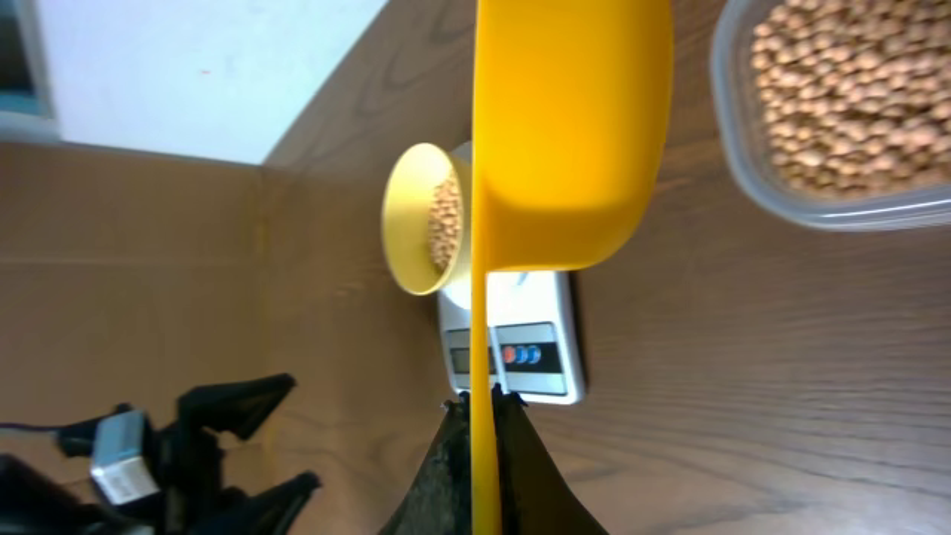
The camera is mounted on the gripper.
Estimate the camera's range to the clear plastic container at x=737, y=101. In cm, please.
20.5 cm.

